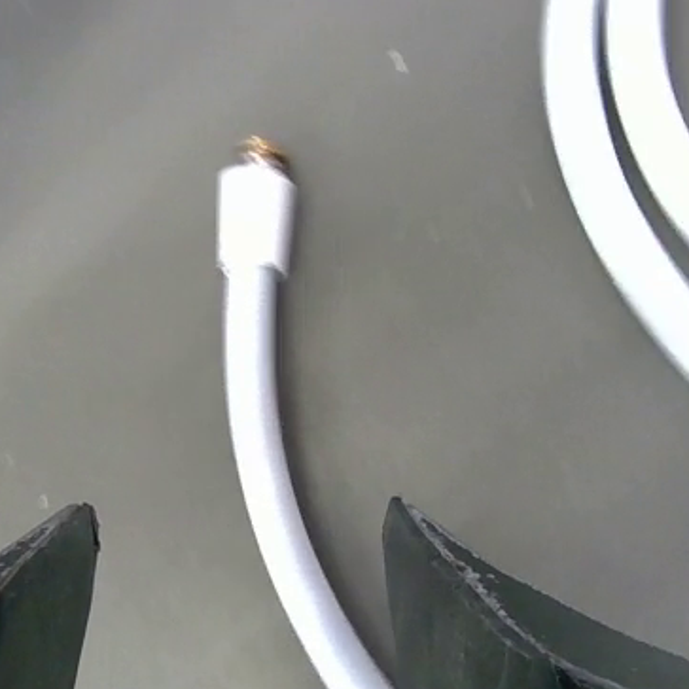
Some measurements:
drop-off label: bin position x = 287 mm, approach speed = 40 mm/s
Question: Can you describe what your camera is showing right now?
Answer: A white flexible tube or cable with a thicker white end and a coppery tip lies on a grey surface between two dark gripper fingers, with more white curved tubing at the upper right.

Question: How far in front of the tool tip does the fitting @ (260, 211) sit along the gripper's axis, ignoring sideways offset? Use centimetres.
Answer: 11.8 cm

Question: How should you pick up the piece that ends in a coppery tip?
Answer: Grip it gently around the thicker white section and avoid pressing on the tip.

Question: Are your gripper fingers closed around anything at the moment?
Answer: No, they are open and apart.

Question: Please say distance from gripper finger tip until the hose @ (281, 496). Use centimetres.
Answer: 6.6 cm

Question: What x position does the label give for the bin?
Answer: 287 mm

